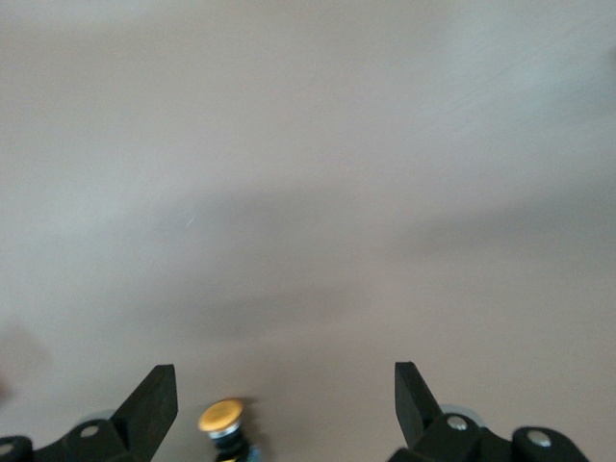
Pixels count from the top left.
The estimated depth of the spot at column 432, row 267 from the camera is 316 millimetres.
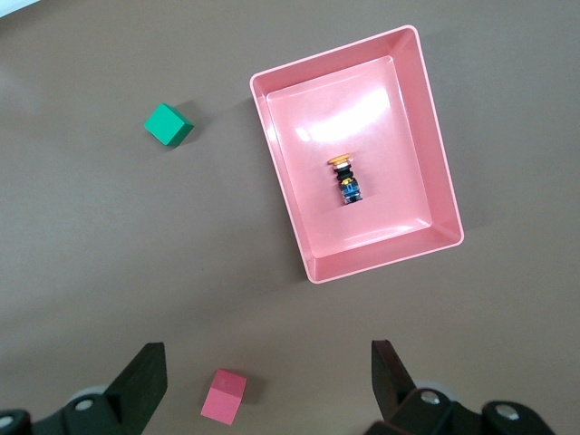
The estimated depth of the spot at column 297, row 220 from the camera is 574 millimetres.
